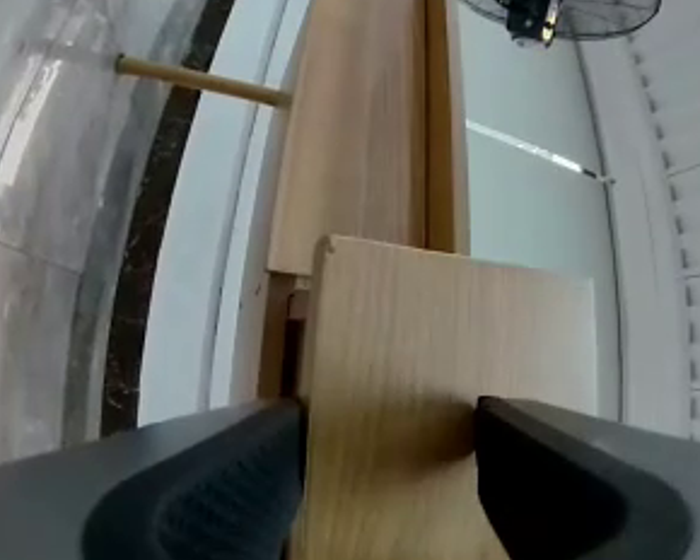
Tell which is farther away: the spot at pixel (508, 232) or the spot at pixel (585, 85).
the spot at pixel (585, 85)
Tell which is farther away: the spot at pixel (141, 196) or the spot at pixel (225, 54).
the spot at pixel (225, 54)
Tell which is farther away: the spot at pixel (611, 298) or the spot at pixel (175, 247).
the spot at pixel (611, 298)
